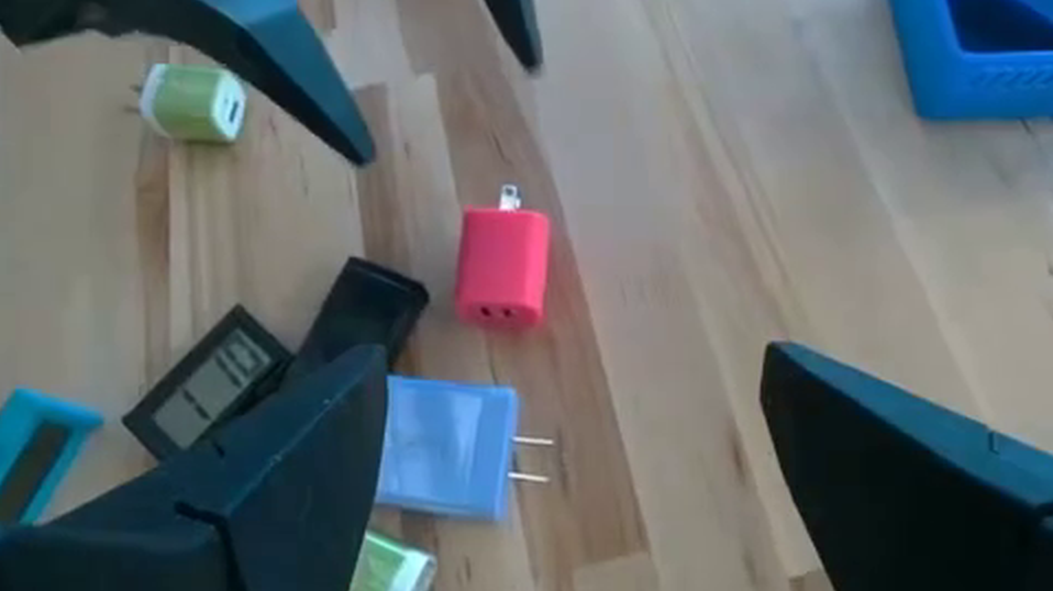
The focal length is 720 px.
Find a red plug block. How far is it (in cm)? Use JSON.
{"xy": [504, 266], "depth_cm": 27.0}
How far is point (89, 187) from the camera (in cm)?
33.6
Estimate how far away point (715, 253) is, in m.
0.302
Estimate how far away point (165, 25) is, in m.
0.190
